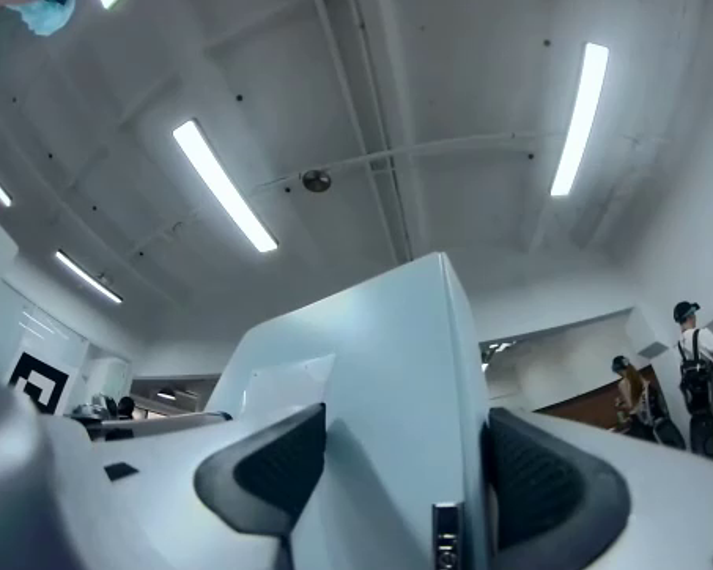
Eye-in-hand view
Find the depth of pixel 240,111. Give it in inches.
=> about 74.9 in
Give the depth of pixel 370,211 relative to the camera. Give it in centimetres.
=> about 282.5 cm
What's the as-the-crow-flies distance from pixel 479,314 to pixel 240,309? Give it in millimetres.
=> about 3597 mm
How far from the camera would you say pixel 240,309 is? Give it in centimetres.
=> about 381.9 cm
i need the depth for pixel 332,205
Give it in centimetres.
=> about 279.2 cm
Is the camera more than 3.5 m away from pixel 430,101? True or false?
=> false
